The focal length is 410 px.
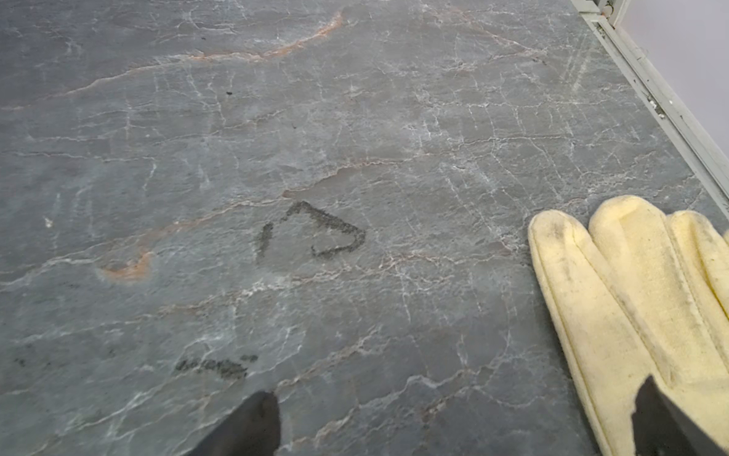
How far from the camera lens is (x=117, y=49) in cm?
30.1

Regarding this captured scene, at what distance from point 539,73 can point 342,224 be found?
18.8cm

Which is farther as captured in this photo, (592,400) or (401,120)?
(401,120)

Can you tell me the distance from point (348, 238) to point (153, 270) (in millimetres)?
83

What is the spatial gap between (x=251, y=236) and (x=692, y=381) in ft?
0.66

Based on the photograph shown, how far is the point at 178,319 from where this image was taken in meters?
0.20

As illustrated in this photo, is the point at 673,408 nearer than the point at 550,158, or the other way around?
the point at 673,408

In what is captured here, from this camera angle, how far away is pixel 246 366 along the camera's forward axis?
0.18m

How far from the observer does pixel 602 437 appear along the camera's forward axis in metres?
0.15

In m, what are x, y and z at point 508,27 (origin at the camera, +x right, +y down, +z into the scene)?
(0.121, -0.159, 0.320)

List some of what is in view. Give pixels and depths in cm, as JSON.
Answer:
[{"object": "glove", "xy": [722, 334], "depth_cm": 15.8}]

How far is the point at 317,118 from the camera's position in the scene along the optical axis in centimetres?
26.0

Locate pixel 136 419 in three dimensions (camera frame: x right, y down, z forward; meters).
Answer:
(-0.076, 0.061, 0.175)

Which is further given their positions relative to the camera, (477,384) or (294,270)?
(294,270)

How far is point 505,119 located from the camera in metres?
0.26

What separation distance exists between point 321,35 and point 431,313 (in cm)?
22.1

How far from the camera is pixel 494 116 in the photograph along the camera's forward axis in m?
0.26

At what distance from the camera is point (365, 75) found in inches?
11.14
